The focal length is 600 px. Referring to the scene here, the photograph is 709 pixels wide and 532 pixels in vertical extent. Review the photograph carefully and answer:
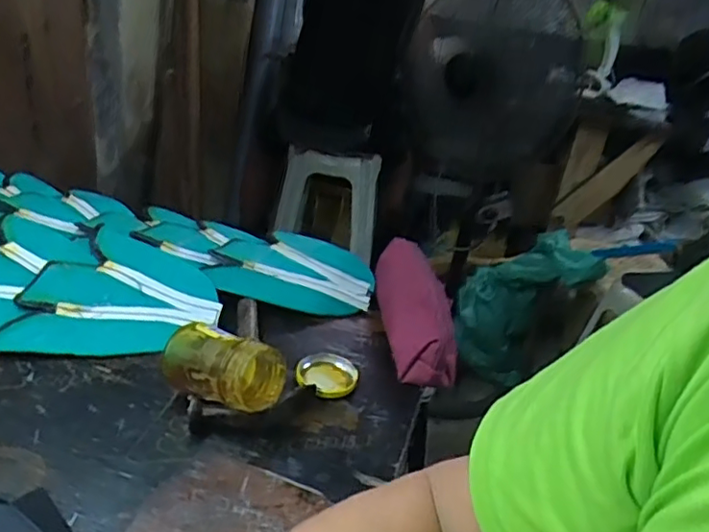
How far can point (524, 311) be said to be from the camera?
1.609m

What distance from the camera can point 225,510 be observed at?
0.427 m

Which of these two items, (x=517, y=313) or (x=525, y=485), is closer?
(x=525, y=485)

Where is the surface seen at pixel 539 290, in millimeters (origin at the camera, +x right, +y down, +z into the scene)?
(487, 65, 1592)

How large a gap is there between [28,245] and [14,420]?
0.277 meters

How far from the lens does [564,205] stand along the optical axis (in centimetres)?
176.3

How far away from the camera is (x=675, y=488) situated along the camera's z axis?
19.9 cm

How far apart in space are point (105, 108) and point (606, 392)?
7.854 feet

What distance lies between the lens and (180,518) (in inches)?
16.47

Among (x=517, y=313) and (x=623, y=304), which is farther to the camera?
(x=517, y=313)

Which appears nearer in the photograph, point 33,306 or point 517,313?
point 33,306

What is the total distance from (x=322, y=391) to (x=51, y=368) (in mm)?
251

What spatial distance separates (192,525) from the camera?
0.415m

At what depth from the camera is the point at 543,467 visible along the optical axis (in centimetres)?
26.0

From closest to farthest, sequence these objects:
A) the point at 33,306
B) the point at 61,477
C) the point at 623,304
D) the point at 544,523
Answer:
the point at 544,523
the point at 61,477
the point at 33,306
the point at 623,304

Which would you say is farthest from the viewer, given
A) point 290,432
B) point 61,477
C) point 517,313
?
point 517,313

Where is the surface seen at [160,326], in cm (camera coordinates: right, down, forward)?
(-19.9, 6.2, 62.3)

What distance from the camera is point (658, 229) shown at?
169.6 centimetres

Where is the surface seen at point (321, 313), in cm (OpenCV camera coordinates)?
(-3.8, 5.4, 69.0)

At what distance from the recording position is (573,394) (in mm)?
264

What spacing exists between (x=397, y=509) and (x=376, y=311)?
389 millimetres

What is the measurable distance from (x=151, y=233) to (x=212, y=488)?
1.367 ft

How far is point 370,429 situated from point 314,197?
1.815m
